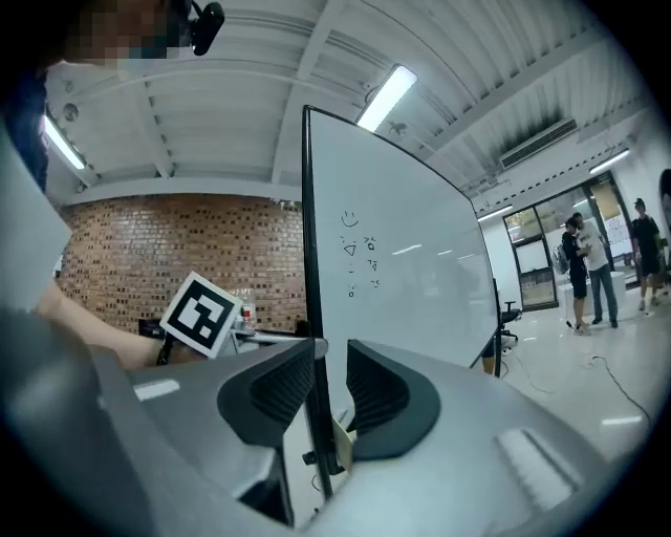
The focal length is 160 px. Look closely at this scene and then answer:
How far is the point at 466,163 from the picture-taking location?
5.246 feet

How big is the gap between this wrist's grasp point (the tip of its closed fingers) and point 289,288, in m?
1.537

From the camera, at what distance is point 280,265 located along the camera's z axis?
5.156 ft

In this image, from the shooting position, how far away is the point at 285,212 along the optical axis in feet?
5.644

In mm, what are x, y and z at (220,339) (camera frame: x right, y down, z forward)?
(-113, 73, 127)

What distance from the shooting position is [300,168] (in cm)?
172.7

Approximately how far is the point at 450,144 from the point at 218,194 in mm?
2533

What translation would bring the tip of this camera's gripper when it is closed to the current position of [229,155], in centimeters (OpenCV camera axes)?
(-116.8, -125.7, 123.7)

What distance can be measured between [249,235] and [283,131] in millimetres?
1032

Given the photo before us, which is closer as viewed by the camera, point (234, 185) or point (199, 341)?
point (199, 341)

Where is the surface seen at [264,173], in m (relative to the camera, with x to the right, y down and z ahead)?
(-0.878, -1.129, 1.702)

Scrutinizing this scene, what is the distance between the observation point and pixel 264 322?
1.380m

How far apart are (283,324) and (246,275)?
1.950ft

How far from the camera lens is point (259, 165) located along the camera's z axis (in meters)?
1.591

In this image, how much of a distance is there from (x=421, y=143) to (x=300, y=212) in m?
1.544

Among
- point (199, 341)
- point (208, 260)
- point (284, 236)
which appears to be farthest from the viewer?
point (284, 236)

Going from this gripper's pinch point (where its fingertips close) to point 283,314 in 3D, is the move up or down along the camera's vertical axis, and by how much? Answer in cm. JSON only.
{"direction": "down", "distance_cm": 42.7}

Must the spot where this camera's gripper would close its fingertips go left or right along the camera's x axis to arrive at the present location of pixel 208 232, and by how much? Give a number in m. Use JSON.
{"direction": "left", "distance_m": 1.255}

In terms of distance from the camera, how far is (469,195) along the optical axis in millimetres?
2175

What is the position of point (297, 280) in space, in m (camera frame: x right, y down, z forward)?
(-0.403, 0.160, 1.615)

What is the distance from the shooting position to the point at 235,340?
5.52 inches

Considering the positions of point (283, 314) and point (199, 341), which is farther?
point (283, 314)

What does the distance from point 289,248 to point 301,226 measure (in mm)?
306

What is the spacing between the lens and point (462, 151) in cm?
142.7

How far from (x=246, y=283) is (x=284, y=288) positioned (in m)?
0.369

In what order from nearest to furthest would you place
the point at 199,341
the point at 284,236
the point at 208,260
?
the point at 199,341
the point at 208,260
the point at 284,236

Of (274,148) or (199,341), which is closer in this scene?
(199,341)
